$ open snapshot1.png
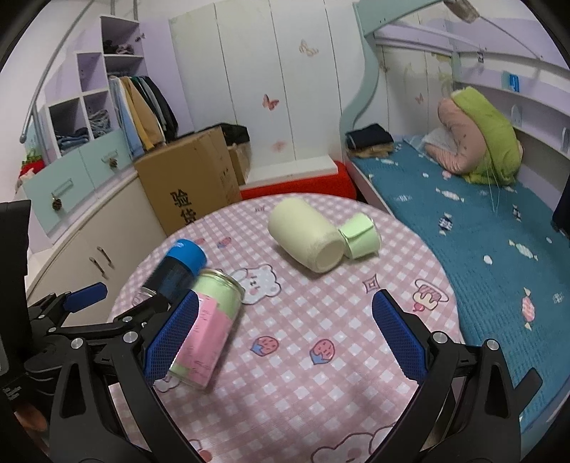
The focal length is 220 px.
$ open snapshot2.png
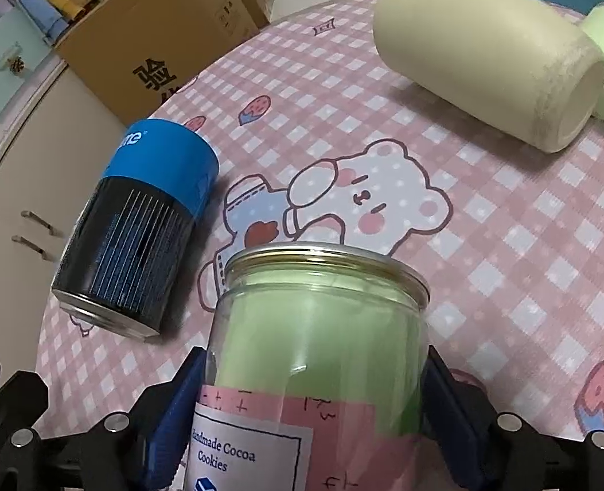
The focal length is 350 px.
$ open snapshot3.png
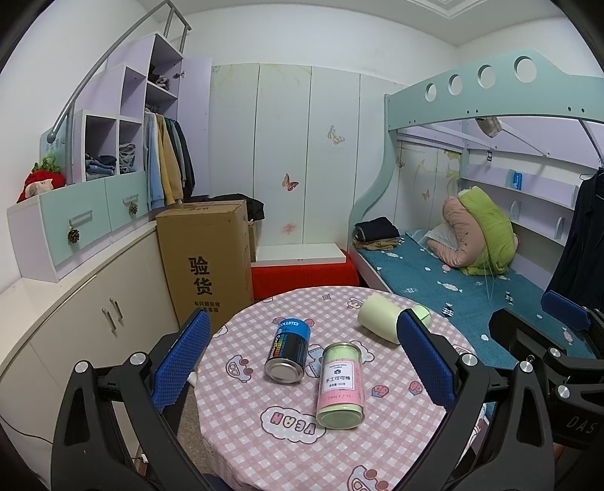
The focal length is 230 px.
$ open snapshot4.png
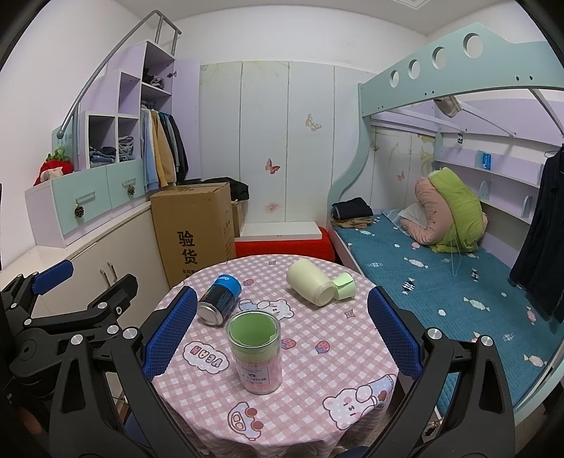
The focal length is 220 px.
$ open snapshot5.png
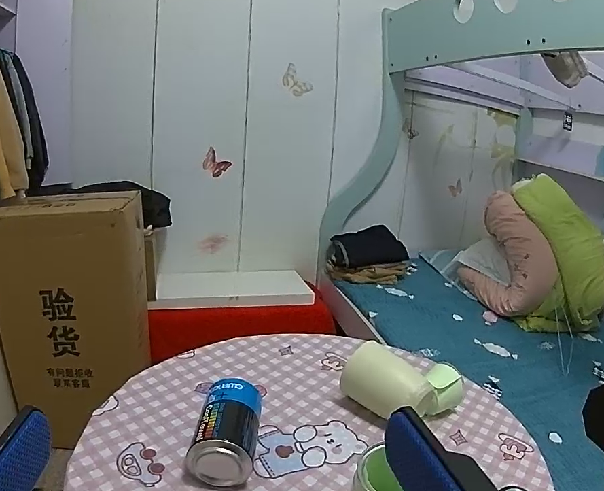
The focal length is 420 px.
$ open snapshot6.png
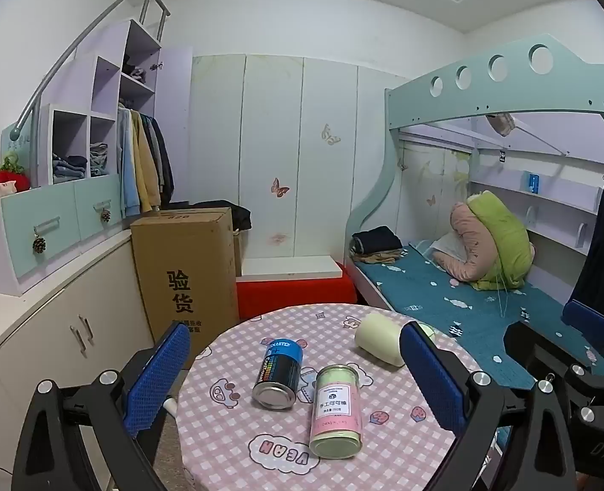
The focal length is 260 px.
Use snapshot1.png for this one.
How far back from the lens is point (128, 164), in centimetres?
102.0 centimetres
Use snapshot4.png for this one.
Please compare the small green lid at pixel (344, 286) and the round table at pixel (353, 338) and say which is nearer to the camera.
the round table
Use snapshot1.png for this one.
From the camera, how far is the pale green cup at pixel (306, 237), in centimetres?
28.2 centimetres
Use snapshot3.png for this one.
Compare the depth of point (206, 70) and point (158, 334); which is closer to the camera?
point (158, 334)
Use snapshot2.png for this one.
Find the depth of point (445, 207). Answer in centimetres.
15.4 centimetres
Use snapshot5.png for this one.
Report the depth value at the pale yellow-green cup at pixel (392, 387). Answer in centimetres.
47.6 centimetres
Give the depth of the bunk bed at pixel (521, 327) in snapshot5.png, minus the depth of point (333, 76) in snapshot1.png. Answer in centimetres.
20.1 centimetres
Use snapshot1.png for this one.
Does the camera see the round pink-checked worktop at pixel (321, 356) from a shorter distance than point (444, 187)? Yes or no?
yes
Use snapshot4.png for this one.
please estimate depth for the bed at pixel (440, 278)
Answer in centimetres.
95.6 centimetres
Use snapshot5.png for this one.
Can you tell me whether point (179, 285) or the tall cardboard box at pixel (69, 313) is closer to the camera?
the tall cardboard box at pixel (69, 313)
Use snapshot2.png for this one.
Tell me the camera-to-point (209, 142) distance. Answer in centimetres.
25.9 centimetres
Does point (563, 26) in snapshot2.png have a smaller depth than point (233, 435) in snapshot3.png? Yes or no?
yes
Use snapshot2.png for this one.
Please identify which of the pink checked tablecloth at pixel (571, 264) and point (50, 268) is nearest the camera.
the pink checked tablecloth at pixel (571, 264)
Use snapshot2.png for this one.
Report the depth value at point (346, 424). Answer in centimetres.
7.0 centimetres
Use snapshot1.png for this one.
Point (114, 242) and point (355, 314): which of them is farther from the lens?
point (114, 242)
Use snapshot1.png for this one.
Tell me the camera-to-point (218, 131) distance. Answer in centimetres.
112.6 centimetres
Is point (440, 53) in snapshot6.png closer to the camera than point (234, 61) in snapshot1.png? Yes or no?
no
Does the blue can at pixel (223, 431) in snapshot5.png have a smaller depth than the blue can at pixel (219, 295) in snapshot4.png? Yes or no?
yes
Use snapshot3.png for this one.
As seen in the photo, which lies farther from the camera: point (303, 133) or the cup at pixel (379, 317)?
point (303, 133)
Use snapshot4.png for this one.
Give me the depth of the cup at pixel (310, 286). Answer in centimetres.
45.8 centimetres
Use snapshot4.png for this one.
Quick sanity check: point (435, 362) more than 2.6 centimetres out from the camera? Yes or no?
yes
